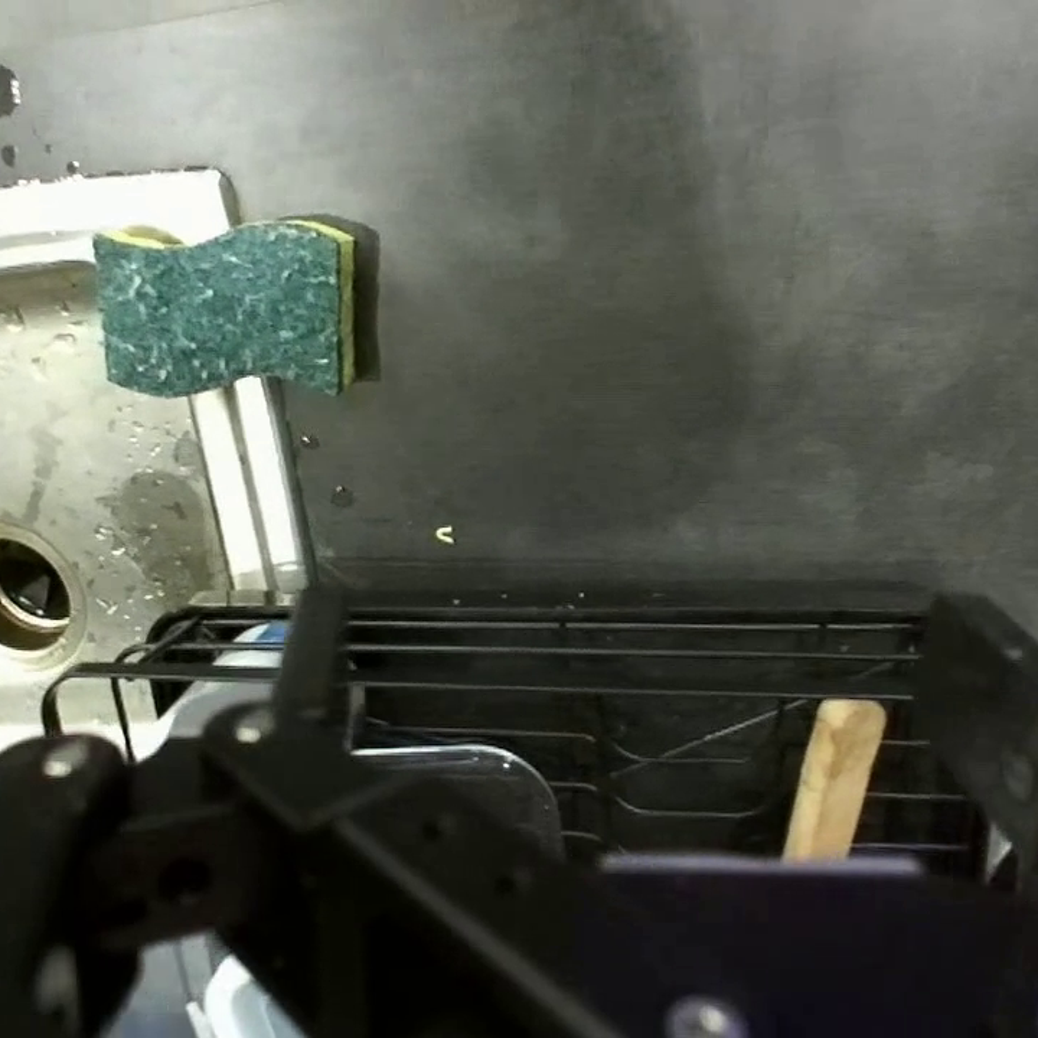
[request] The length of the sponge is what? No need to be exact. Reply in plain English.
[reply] Around 111mm, longest side.
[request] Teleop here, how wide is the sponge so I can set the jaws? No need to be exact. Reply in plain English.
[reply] The sponge: about 63mm.
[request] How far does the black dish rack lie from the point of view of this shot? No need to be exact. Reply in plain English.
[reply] That's 482mm.
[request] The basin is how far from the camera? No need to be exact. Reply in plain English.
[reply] 709mm or so.
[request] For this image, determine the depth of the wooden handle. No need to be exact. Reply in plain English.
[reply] Roughly 426mm from the viewpoint.
